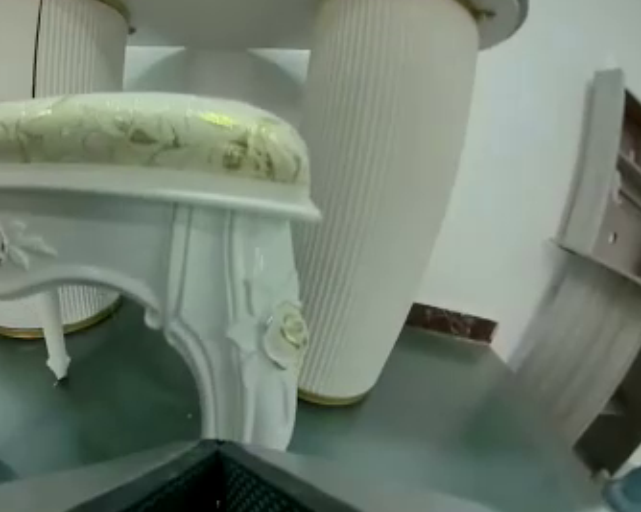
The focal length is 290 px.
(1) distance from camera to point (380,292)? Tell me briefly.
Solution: Somewhere near 0.501 m.
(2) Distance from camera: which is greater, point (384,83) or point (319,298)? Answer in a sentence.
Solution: Point (319,298) is the farther one.
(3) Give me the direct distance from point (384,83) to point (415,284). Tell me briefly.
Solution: Best guess: 0.321 m.
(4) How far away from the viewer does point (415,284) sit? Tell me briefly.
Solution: 0.530 m from the camera.
